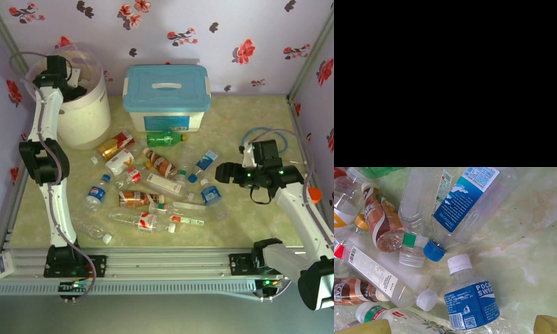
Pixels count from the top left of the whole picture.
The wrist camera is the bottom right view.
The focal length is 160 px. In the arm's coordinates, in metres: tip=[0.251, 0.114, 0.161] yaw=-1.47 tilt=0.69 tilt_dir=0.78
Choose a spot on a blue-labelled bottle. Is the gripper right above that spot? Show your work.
Blue-labelled bottle: at (470, 303)
Going straight down, the gripper lands at: (511, 295)
Gap right in the image ≈ -0.034 m
Gap up in the image ≈ -0.004 m
Image right, in the arm's axes = (cos(yaw), sin(yaw)) = (cos(-1.47), sin(-1.47)) = (0.101, -0.995)
Image up, in the arm's axes = (-sin(yaw), cos(yaw)) = (0.995, 0.101)
Move = gap right × image right + gap up × image up = -0.034 × (0.101, -0.995) + (-0.004) × (0.995, 0.101) = (-0.007, 0.033) m
Target = tip + move = (0.251, 0.114) + (-0.007, 0.033) = (0.244, 0.147) m
Length of the move = √((-0.007)² + 0.033²) = 0.034 m
Lined up (within 0.02 m)? 0.034 ≥ 0.02, so no
